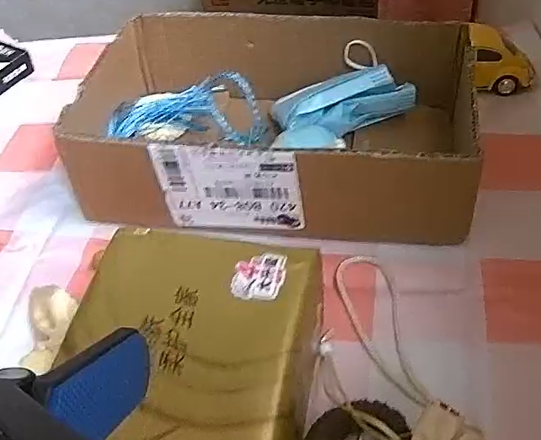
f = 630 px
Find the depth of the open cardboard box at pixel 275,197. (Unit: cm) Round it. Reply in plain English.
The distance between the lens and the open cardboard box at pixel 275,197 is 33cm.
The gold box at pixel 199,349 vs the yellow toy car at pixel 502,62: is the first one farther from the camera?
no
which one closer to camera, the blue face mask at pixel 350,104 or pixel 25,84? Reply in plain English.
Of pixel 25,84 and the blue face mask at pixel 350,104, the one nearer the lens is the blue face mask at pixel 350,104.
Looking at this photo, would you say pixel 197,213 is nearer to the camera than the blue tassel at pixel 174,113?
yes
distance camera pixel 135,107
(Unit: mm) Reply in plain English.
The range from the camera to pixel 135,107 is 403mm.
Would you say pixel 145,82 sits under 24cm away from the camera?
no
